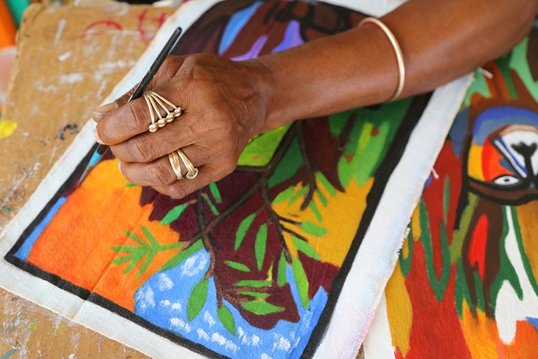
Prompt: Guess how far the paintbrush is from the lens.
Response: 45.2 centimeters

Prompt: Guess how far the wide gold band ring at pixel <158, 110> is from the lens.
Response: 43.9 centimeters

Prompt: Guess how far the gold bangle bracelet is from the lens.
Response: 53.8 centimeters

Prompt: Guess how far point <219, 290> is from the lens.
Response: 47.8 centimeters

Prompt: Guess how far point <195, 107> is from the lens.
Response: 45.0 centimeters

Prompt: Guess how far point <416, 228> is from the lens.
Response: 51.5 centimeters

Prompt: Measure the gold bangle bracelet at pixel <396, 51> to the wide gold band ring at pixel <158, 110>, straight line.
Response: 19.9 centimeters

